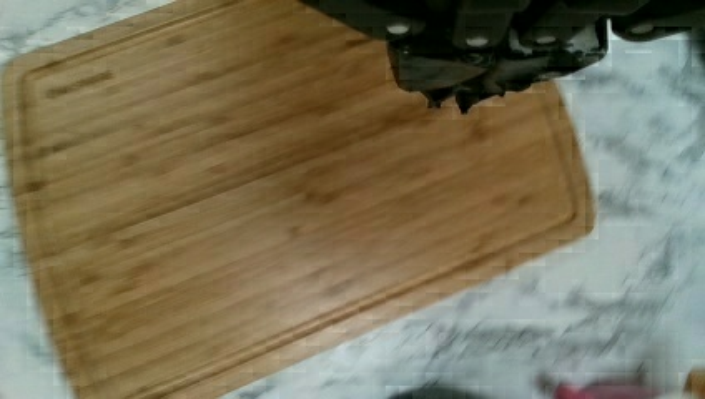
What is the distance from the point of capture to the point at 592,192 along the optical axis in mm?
425

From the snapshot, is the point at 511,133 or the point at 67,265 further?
the point at 511,133

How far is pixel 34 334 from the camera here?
366mm

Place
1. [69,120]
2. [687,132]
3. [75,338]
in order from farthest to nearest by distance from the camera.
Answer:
[687,132], [69,120], [75,338]

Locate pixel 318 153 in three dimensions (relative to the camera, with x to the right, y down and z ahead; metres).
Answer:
(-0.033, -0.031, 0.399)

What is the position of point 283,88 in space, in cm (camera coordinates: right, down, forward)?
(-6.1, -8.3, 40.7)

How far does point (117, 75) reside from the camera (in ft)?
1.312

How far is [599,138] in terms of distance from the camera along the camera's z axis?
0.436 m

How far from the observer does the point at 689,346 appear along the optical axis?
41.4 centimetres

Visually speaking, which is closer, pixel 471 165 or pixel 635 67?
pixel 471 165

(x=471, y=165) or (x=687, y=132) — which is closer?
(x=471, y=165)

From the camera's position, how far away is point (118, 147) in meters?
0.389

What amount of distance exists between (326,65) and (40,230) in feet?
0.810

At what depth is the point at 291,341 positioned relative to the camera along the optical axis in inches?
14.83

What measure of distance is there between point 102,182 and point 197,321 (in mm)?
126

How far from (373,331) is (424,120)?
170 millimetres

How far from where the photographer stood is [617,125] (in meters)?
0.440

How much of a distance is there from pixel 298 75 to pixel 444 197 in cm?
15.1

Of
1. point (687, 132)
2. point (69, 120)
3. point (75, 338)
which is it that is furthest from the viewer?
point (687, 132)

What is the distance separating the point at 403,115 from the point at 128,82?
8.48 inches

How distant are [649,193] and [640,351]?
12.9 cm

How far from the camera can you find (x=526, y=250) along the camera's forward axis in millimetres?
404

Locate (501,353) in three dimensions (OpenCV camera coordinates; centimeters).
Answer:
(10.8, 12.3, 39.6)
